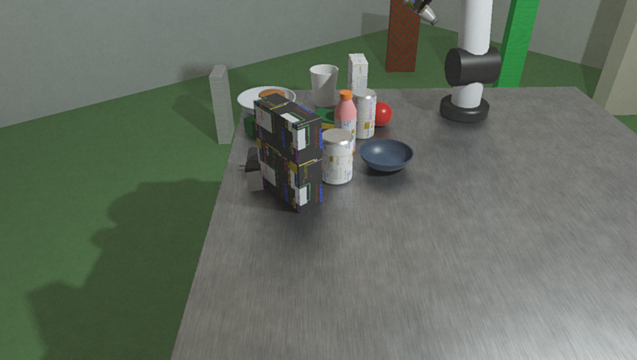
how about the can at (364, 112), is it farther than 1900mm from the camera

no

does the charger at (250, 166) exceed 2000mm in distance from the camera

no

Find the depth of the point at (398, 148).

1126mm

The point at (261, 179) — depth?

1002mm

